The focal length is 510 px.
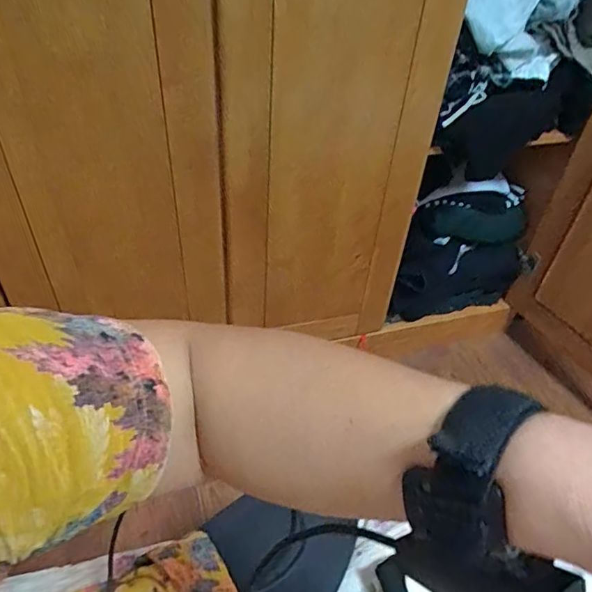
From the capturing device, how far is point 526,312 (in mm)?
1327

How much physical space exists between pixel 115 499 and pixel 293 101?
725 mm

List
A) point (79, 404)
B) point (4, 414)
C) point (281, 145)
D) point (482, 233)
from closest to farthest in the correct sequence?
point (4, 414)
point (79, 404)
point (281, 145)
point (482, 233)

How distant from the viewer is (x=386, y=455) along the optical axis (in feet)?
0.635

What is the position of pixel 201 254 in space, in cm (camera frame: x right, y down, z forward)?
(-19.2, -8.4, 104.1)

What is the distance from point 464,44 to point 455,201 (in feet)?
1.224

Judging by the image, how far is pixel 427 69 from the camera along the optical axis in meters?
0.832

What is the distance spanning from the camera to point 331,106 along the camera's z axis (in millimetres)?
875

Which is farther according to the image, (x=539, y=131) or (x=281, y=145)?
(x=539, y=131)

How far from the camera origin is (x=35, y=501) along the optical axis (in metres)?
0.190

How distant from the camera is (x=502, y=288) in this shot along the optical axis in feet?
4.299

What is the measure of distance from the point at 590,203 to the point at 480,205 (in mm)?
226

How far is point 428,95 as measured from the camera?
866mm

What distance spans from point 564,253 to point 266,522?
948 mm

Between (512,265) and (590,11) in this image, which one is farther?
(512,265)

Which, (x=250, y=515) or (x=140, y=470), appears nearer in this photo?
(x=140, y=470)

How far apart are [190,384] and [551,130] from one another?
1.042 meters

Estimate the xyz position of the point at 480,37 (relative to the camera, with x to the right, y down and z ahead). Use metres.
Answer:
(0.300, -0.422, 0.834)

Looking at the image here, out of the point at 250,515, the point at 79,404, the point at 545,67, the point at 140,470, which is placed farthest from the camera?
the point at 545,67

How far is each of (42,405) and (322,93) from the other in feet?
2.547

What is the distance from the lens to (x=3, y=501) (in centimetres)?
18.1

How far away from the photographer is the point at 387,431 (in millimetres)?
197

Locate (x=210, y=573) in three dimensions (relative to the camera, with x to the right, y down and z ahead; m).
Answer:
(-0.081, 0.265, 0.489)
